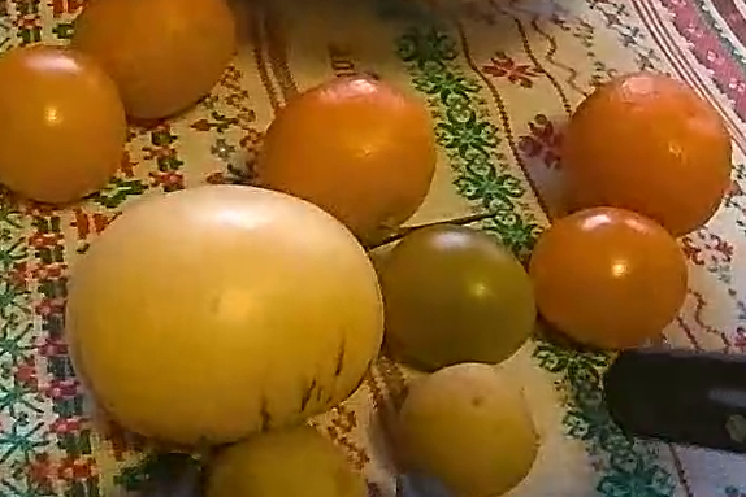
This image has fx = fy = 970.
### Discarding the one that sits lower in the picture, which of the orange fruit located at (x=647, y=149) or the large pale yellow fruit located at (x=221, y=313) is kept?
the orange fruit

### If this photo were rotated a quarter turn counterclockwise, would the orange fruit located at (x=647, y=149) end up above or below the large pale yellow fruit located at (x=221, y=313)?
above

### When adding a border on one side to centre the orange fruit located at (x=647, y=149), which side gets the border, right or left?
right

